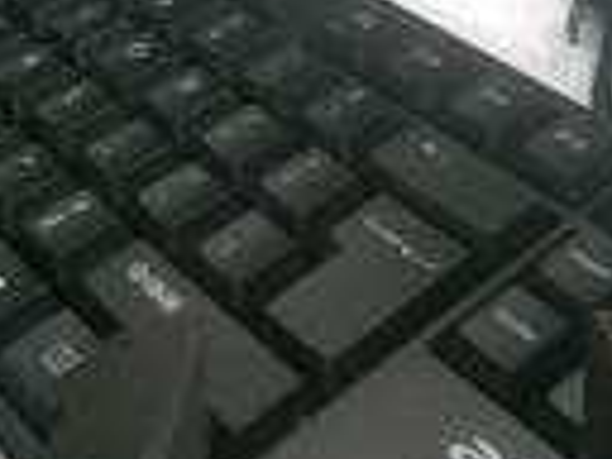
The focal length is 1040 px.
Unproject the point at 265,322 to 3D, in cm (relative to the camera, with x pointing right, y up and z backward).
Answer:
(-0.7, -1.6, -17.5)

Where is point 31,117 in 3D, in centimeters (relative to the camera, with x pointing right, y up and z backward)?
(-5.7, 2.3, -22.1)

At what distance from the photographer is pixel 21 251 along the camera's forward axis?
0.647 ft

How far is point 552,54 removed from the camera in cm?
25.8

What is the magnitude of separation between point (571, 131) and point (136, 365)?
0.131 metres

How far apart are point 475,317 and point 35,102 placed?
0.109 meters

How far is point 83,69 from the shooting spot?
233mm

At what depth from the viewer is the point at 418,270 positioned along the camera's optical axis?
17.8cm

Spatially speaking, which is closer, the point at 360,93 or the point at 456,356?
the point at 456,356

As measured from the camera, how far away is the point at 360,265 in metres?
0.180

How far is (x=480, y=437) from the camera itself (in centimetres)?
15.8

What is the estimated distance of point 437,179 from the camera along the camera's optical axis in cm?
19.4

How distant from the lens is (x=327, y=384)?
0.166 meters

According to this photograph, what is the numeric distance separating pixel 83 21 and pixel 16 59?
1.8cm

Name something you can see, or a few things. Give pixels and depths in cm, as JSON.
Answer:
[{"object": "keyboard", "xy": [251, 174], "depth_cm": 20.1}]

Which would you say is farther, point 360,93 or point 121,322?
point 360,93

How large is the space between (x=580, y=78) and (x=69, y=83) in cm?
11.8
